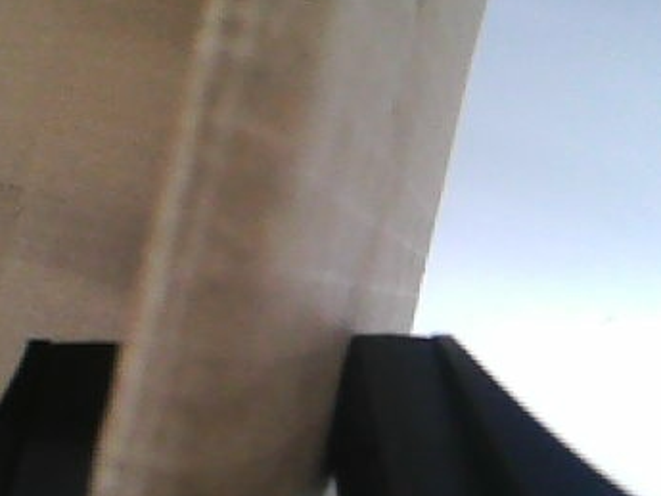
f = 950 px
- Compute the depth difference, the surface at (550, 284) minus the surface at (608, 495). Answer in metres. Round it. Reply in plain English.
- Close to 0.46 meters.
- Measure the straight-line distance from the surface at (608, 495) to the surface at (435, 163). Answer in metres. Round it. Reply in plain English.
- Straight line: 0.15 meters.
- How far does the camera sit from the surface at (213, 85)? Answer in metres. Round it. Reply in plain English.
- It's about 0.07 meters away.
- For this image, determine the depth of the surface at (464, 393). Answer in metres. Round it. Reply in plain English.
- About 0.10 meters from the camera.
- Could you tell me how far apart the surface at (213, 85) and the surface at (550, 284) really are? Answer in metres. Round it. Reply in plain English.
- Around 0.49 meters.
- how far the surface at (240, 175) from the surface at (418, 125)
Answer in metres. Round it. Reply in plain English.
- My estimate is 0.08 meters.
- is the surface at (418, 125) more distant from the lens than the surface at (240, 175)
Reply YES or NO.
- YES
